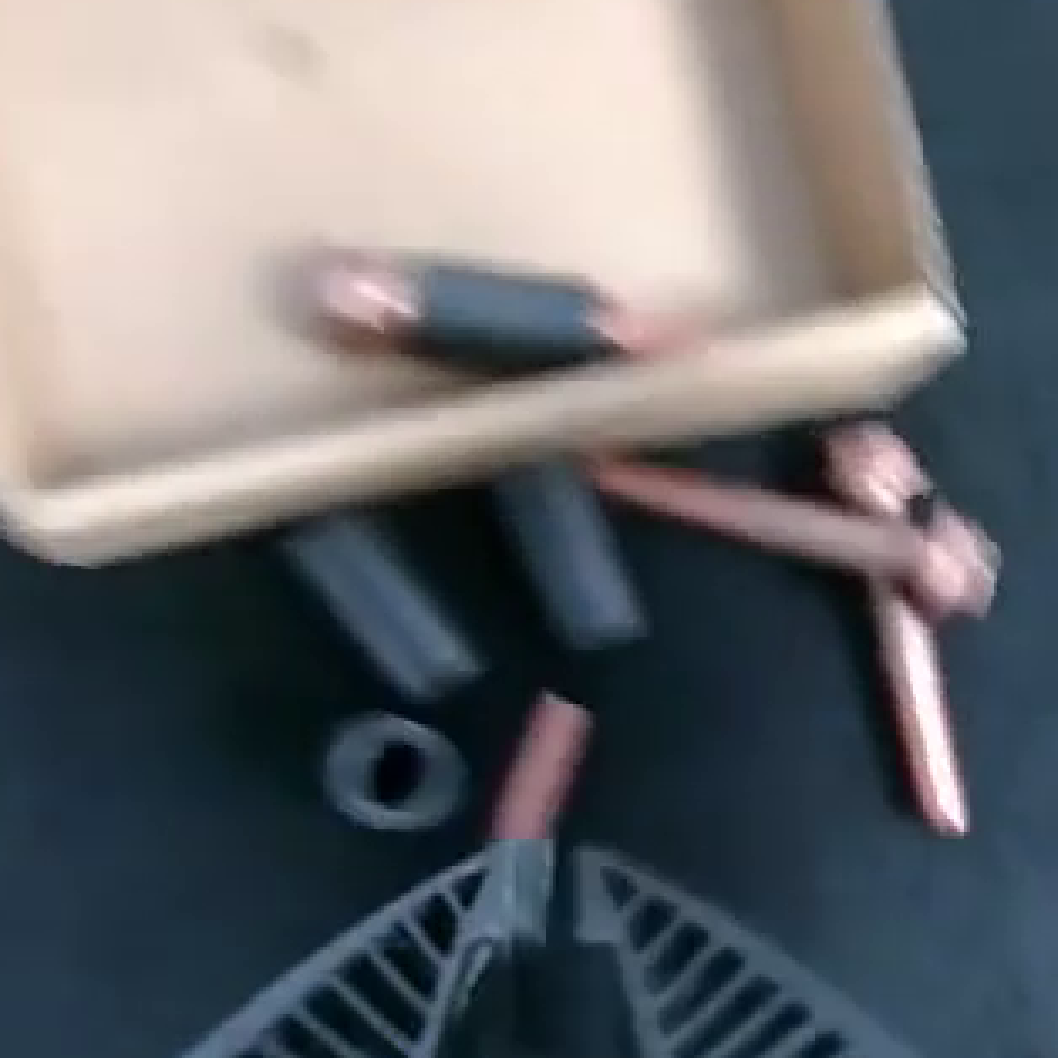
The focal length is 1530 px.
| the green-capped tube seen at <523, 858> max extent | Not visible |
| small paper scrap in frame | No |
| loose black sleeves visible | Yes |
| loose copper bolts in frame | Yes |
